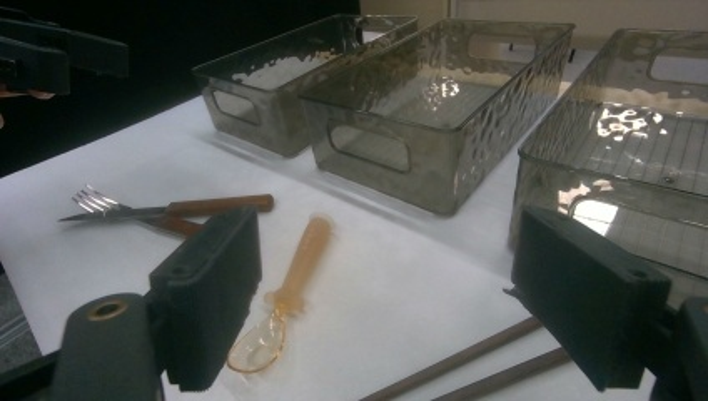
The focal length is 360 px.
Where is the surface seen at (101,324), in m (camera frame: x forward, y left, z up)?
(0.057, 0.040, -0.020)

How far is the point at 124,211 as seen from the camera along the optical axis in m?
0.337

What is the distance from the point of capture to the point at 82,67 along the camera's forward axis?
0.272 m

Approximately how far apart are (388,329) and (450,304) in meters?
0.041

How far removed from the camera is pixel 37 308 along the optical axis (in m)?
0.265

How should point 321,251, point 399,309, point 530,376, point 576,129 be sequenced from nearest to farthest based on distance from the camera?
1. point 530,376
2. point 399,309
3. point 321,251
4. point 576,129

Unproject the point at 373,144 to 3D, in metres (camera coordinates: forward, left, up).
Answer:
(0.298, -0.016, 0.046)

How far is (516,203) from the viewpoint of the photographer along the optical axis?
224mm

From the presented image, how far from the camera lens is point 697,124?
1.103ft

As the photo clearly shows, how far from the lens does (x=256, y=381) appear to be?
20.0 centimetres

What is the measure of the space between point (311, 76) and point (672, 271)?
316 millimetres

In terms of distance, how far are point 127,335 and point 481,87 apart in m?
0.478

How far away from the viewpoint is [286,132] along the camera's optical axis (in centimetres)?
36.6

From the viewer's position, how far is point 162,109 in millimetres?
615

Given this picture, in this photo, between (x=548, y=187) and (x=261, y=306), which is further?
(x=261, y=306)

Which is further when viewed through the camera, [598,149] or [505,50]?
[505,50]

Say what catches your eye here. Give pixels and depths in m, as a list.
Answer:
- chopsticks (463, 358): 0.194 m
- spoon (293, 283): 0.251 m

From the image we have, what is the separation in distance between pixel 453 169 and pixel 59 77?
0.246m
